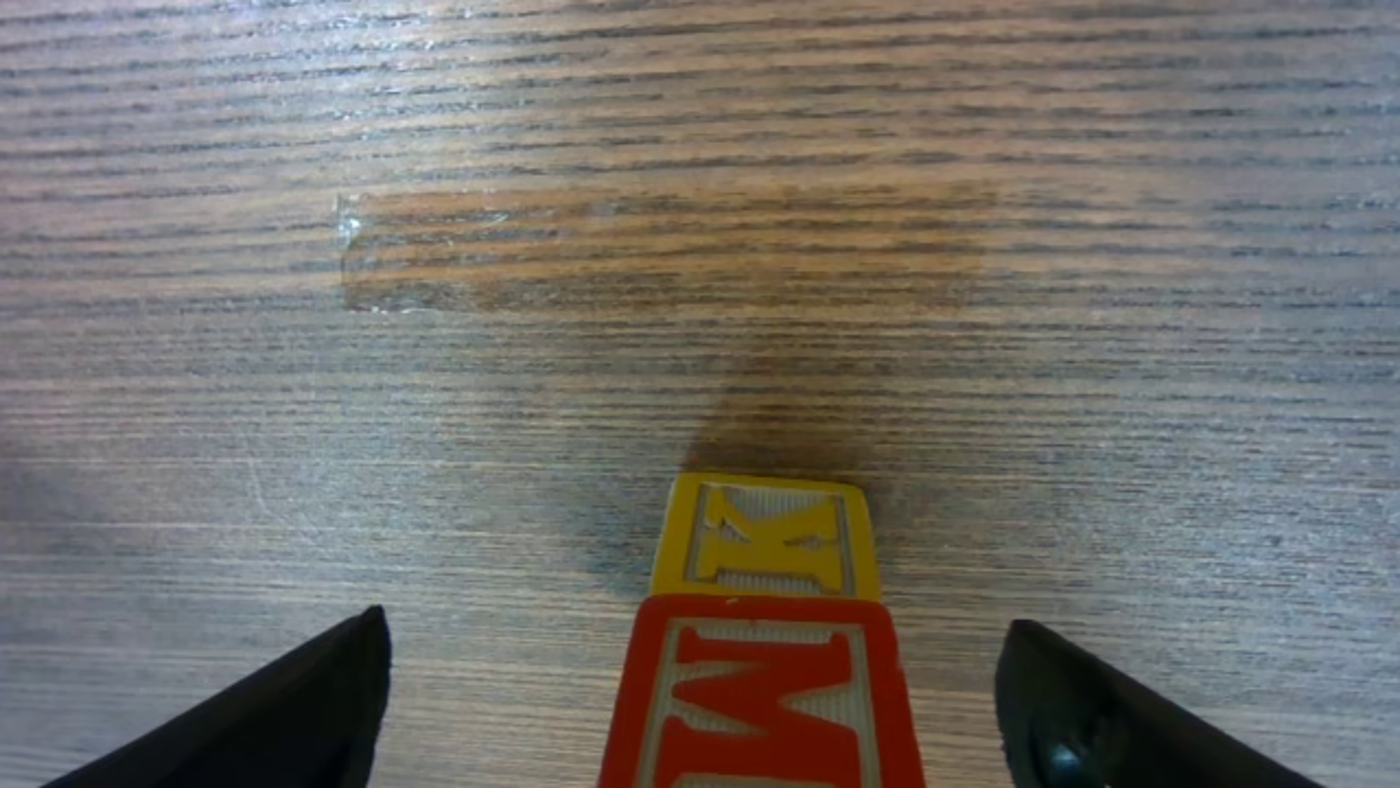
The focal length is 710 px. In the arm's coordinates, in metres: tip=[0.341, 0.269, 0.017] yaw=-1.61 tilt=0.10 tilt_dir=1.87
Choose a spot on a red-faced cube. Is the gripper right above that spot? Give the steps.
Red-faced cube: at (760, 697)
Where the gripper would land: (709, 525)
Gap right in the image ~ 0.009 m
Gap up in the image ~ 0.012 m (measured in the arm's xy plane; from this camera angle, the point appears below the landing spot)
Image right, in the arm's axes = (cos(yaw), sin(yaw)) = (cos(-1.61), sin(-1.61)) = (-0.039, -0.999)
Image up, in the arm's axes = (-sin(yaw), cos(yaw)) = (0.999, -0.039)
Move = gap right * image right + gap up * image up = 0.009 * (-0.039, -0.999) + 0.012 * (0.999, -0.039) = (0.012, -0.009) m
Target = tip + move = (0.341, 0.269) + (0.012, -0.009) = (0.353, 0.260) m
Length of the move = sqrt(0.012**2 + (-0.009)**2) = 0.015 m
Lined up (within 0.02 m)? 0.015 < 0.02, so yes
